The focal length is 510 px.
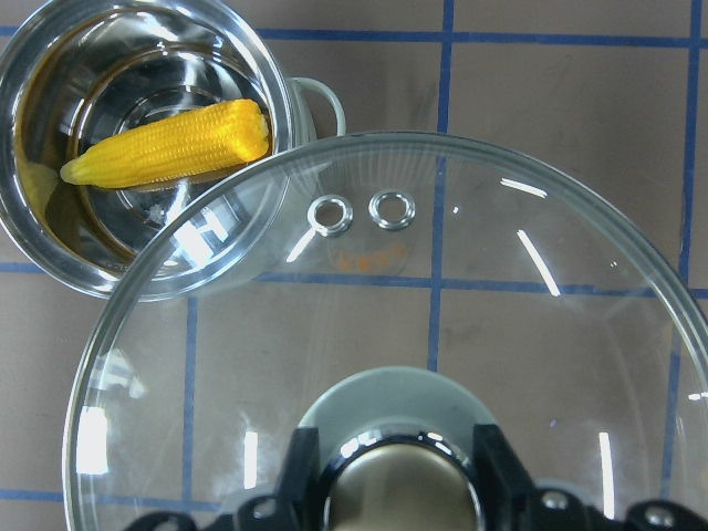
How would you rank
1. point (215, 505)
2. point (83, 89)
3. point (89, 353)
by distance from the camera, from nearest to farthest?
point (89, 353) → point (215, 505) → point (83, 89)

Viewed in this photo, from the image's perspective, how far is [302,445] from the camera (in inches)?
5.57

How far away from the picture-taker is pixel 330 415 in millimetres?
156

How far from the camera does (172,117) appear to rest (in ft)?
1.382

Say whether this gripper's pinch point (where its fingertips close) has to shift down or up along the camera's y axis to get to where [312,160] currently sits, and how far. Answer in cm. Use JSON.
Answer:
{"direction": "up", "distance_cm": 10.1}

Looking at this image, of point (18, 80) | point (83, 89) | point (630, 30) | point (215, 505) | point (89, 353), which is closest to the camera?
point (89, 353)

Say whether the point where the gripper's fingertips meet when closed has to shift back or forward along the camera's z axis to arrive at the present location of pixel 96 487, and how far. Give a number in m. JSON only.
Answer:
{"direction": "forward", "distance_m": 0.037}

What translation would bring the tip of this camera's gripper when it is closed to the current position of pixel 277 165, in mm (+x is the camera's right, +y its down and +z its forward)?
(-45, -100, 50)

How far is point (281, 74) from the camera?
1.205ft

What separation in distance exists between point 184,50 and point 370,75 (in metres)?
0.170

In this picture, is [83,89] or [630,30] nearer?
[83,89]

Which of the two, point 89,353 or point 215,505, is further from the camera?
point 215,505

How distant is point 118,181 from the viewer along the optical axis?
433mm

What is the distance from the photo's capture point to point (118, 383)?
0.210m

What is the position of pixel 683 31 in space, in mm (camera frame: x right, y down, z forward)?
(304, -218, 478)

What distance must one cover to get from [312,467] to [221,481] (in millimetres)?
136

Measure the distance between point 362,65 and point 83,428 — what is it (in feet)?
1.329

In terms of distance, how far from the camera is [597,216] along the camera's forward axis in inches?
7.80

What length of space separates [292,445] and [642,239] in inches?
5.79

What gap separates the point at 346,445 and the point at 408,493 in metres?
0.021

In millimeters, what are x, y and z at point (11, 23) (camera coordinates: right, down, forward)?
(-350, -239, 507)

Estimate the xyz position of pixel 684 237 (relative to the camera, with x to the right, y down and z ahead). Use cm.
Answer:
(30.9, -2.4, 48.7)

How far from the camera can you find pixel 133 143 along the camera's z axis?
41.7 cm

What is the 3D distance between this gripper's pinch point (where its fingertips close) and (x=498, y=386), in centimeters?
35.7

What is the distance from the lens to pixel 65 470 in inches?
7.62

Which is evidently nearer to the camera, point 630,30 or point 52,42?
point 52,42

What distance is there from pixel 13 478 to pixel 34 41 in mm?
435
